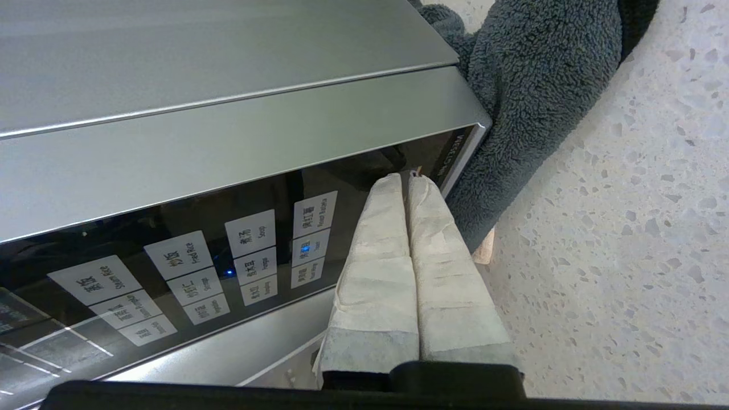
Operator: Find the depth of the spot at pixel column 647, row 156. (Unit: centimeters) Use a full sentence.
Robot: The estimated depth of the spot at pixel column 647, row 156 from the camera is 10.2 cm.
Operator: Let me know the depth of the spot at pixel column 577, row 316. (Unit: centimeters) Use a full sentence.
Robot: The range from the camera to the spot at pixel column 577, row 316 is 13.8 cm.
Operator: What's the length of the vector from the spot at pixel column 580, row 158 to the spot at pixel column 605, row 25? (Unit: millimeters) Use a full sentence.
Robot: The segment joining the spot at pixel column 580, row 158 and the spot at pixel column 605, row 25 has a length of 42 mm.
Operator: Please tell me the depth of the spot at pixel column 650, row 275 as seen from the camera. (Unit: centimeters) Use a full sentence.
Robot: From where the picture was taken, the spot at pixel column 650, row 275 is about 11.0 cm away.
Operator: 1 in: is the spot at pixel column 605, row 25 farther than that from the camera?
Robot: Yep.
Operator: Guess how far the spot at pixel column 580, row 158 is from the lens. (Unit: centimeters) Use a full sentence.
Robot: The distance from the camera to the spot at pixel column 580, row 158 is 12.0 cm.
